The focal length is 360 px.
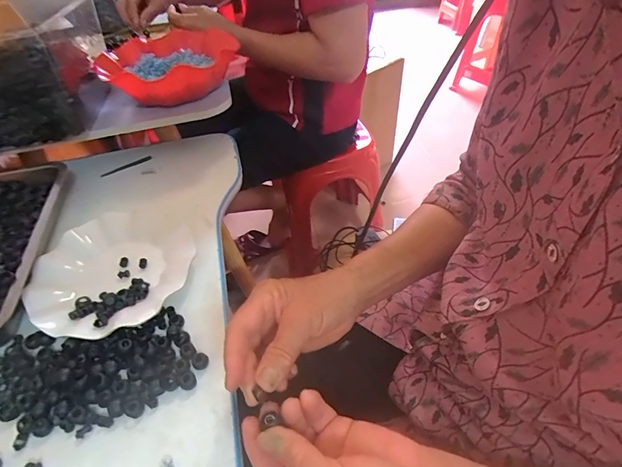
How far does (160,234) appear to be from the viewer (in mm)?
462

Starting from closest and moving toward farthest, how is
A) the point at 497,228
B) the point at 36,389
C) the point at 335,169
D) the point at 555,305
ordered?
the point at 555,305 < the point at 497,228 < the point at 36,389 < the point at 335,169

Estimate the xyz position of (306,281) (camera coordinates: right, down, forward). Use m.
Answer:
(-0.004, 0.041, 0.310)

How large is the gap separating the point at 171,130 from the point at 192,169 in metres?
0.114

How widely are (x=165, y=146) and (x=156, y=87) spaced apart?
0.416 feet

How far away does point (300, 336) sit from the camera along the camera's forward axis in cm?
28.3

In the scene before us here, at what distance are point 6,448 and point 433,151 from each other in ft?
6.948

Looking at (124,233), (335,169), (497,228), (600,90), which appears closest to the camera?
(600,90)

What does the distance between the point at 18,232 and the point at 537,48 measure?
564 millimetres

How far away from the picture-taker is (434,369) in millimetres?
355

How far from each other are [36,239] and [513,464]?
0.536 m

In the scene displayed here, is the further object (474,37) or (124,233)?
(474,37)

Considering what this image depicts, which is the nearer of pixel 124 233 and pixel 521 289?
pixel 521 289

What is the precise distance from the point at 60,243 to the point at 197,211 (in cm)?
16.7

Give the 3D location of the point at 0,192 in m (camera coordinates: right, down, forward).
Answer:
(-0.429, -0.057, 0.502)

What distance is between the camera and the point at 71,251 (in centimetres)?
44.7

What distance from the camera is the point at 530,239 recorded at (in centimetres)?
28.1

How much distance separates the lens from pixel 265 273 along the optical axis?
1276mm

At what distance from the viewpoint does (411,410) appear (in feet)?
1.185

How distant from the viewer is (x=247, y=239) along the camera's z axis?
50.76 inches

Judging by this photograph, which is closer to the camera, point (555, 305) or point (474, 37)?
point (555, 305)

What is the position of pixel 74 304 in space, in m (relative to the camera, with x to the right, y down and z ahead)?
(-0.254, 0.077, 0.391)

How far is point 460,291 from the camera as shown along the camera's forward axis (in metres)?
0.322
